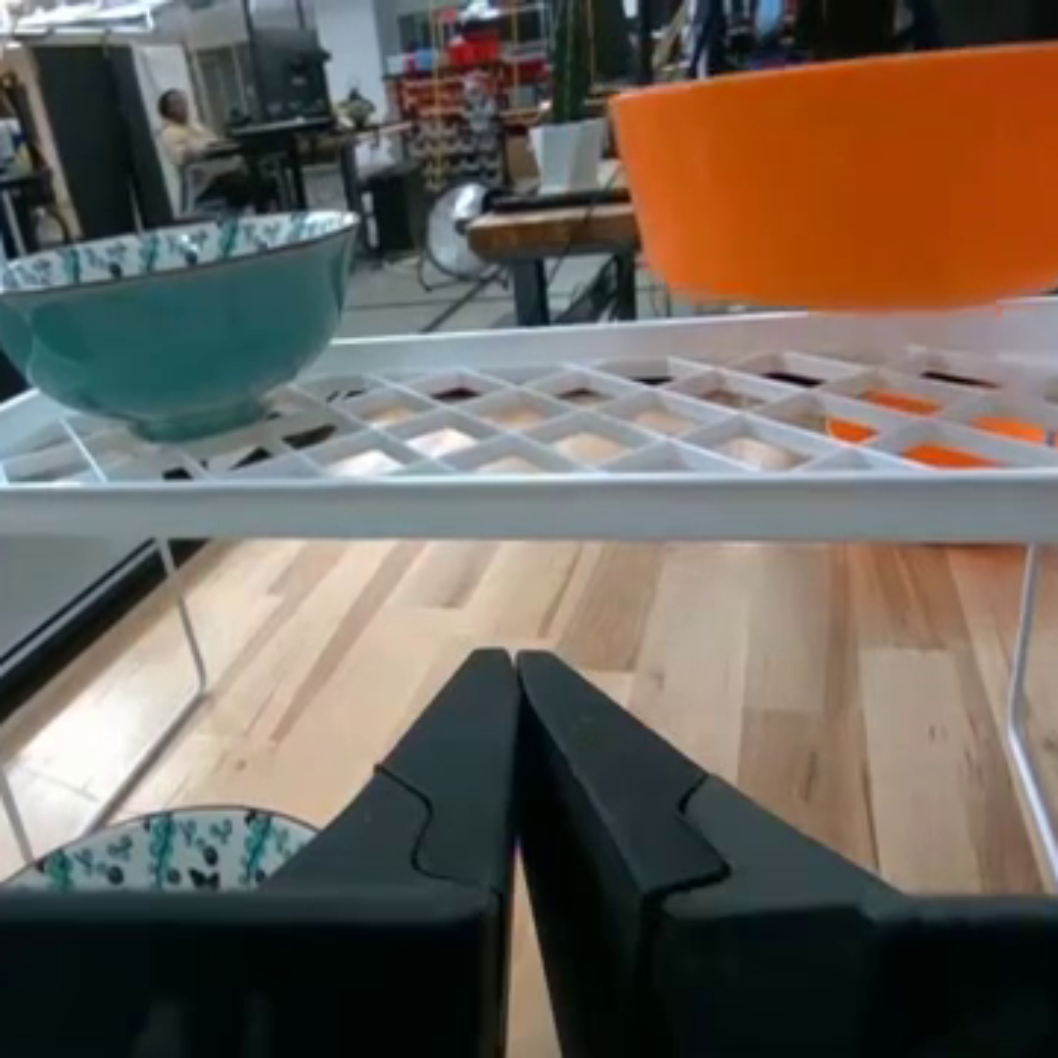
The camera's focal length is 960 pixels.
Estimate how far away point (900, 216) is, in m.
0.180
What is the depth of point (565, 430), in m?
0.255
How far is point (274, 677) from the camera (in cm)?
41.7
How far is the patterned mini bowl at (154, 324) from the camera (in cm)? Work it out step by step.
Real size: about 9.8 cm
Edges: (11, 362), (341, 304)
Size in the image = sqrt((341 - 11)^2 + (362 - 304)^2) = 335 px
Depth = focal length * real size / size in the image = 960 * 9.8 / 335 = 28.1 cm
